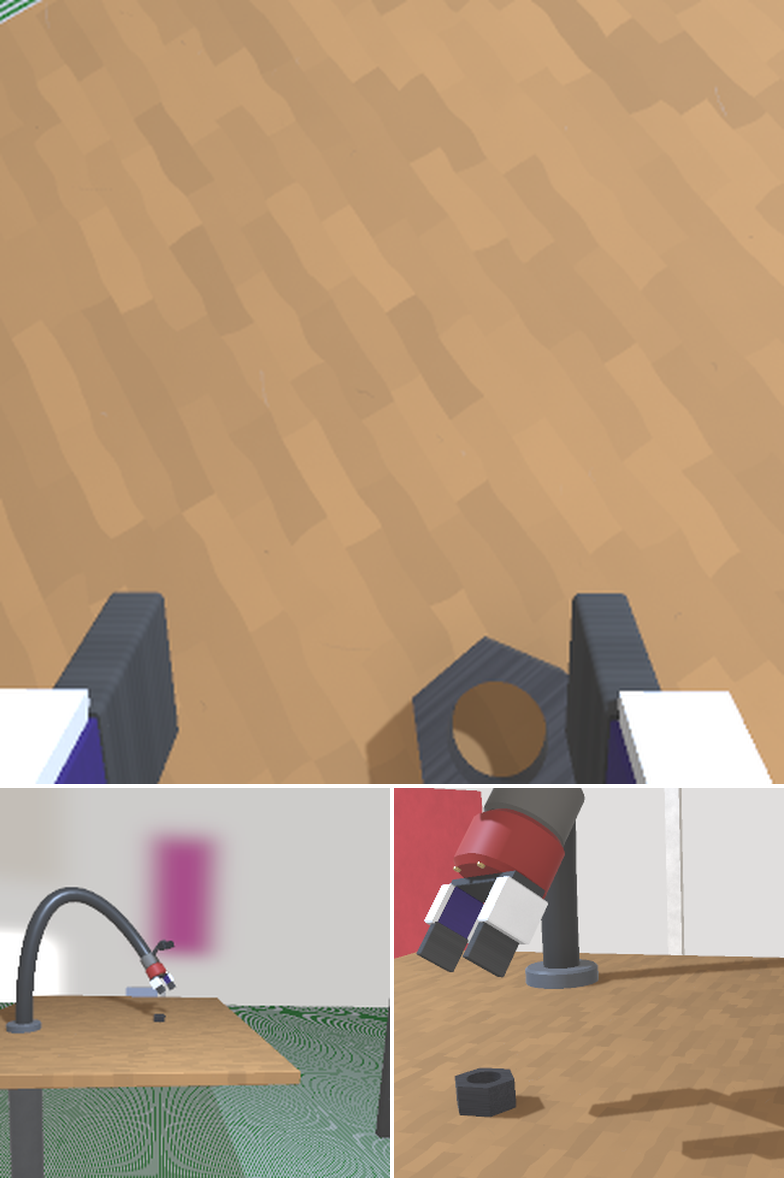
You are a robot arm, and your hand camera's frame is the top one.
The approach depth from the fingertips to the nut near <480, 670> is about 0.063m.
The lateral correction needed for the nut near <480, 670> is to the right.
